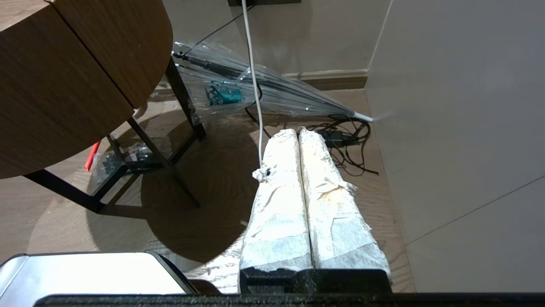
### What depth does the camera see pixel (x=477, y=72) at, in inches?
13.8 inches.

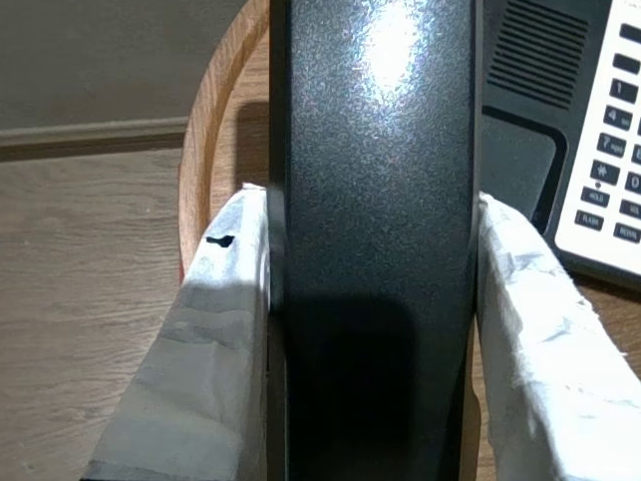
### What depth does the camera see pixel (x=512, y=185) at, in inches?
13.0 inches.

